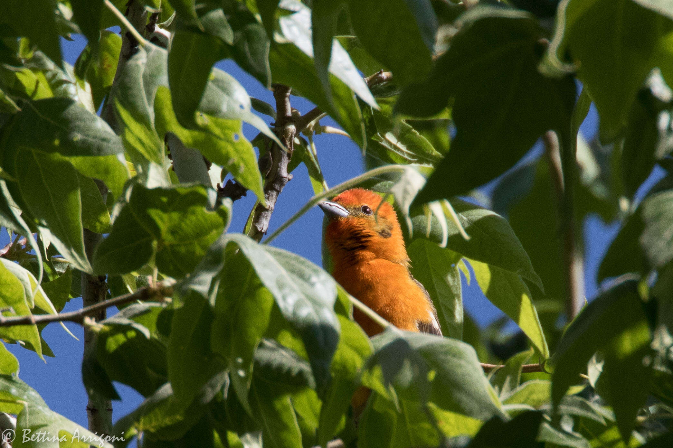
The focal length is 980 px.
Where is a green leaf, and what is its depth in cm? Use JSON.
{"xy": [497, 86], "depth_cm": 54.2}
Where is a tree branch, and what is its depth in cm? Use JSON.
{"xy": [566, 222], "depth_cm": 48.7}
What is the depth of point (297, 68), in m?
0.616
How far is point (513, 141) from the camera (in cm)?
53.5
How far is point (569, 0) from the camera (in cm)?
52.1
